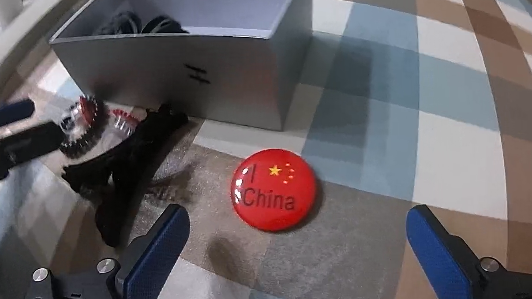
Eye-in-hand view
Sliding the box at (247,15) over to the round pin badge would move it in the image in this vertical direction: down.
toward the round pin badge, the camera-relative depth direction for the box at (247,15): closer
